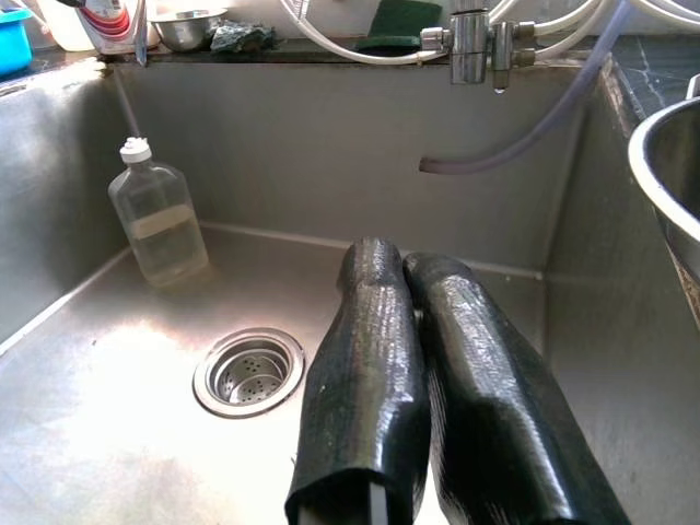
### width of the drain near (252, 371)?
10.8 centimetres

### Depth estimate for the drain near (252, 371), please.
44.2 centimetres

